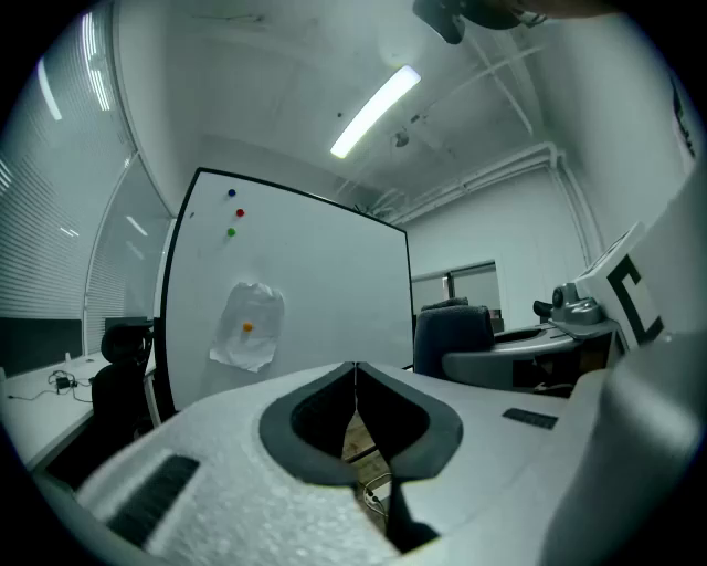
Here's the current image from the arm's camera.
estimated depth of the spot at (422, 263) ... 2.77 metres
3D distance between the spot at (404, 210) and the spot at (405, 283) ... 2.10 metres
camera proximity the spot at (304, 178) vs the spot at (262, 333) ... The spot at (262, 333)
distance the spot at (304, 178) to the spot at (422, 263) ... 2.61 metres
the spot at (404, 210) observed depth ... 2.64 metres
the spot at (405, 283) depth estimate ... 1.04 metres
